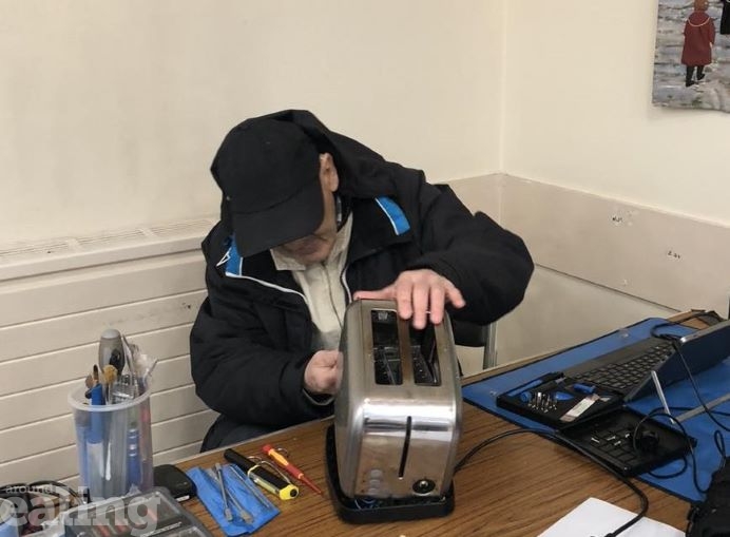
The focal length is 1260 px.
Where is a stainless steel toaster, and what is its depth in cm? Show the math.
Location: (396, 405)
Edge pixels: (391, 302), (400, 496)
Size in the image = √((400 − 391)² + (496 − 302)²) = 194 px
Real size ≈ 28.0 cm
Depth = focal length × real size / size in the image = 1260 × 28.0 / 194 = 181.9 cm
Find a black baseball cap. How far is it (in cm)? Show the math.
Location: (269, 184)
Edge pixels: (262, 117), (276, 245)
Size in the image = √((276 − 262)² + (245 − 117)²) = 129 px
Real size ≈ 22.7 cm
Depth = focal length × real size / size in the image = 1260 × 22.7 / 129 = 221.7 cm
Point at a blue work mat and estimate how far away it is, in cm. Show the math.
Location: (646, 404)
Edge pixels: (464, 387), (728, 434)
Size in the image = √((728 − 464)² + (434 − 387)²) = 268 px
Real size ≈ 47.7 cm
Depth = focal length × real size / size in the image = 1260 × 47.7 / 268 = 224.3 cm
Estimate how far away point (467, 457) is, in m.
2.03
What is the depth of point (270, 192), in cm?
220.7
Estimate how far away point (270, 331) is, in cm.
239.7
